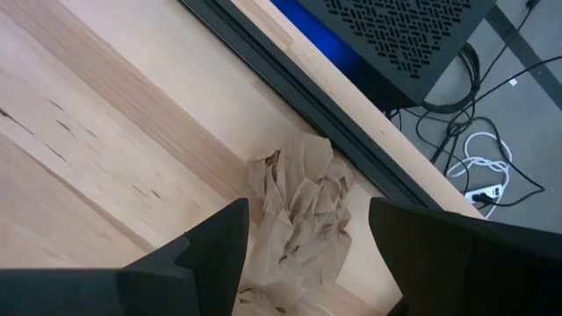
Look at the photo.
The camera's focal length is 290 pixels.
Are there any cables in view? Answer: Yes, there are cables at the upper right.
Checking: how far is the point at <117, 148> from the spot at pixel <299, 206>, in inches? Answer: 5.1
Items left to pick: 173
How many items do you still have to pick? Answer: You still have 173 items to pick.
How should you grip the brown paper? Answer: Gently, closing on its raised folds so it doesn't tear
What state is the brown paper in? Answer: Crumpled and creased
